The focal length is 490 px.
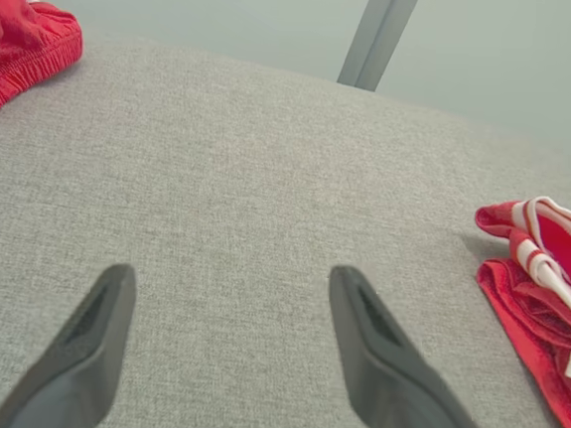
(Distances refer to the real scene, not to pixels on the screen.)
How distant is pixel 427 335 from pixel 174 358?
0.375 ft

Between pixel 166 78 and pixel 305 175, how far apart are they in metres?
0.13

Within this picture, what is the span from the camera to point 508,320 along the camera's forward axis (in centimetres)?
24.2

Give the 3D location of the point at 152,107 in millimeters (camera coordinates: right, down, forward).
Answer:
(-81, -65, 295)

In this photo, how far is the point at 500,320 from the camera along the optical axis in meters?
0.24

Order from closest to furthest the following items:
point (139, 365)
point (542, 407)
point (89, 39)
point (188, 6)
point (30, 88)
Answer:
point (139, 365) < point (542, 407) < point (30, 88) < point (89, 39) < point (188, 6)

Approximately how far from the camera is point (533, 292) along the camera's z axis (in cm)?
24.1

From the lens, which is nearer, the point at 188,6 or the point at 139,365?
the point at 139,365

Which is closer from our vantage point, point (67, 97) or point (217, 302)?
point (217, 302)

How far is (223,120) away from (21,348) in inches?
7.64

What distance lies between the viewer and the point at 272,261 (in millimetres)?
223

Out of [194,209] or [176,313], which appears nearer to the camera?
[176,313]

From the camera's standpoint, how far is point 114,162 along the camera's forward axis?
9.42 inches

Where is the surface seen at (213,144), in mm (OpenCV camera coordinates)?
(-42, -40, 282)

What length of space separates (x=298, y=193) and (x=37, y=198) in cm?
13.3

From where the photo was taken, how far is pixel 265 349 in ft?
0.61

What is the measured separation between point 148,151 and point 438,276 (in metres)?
0.16

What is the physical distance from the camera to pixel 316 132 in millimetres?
335

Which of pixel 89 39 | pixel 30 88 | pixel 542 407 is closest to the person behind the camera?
pixel 542 407

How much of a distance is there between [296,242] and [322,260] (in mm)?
15

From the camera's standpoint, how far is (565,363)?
22.0 centimetres

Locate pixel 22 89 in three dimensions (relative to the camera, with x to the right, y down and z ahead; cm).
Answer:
(-14.8, -7.1, 26.3)

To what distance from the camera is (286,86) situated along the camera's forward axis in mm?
377
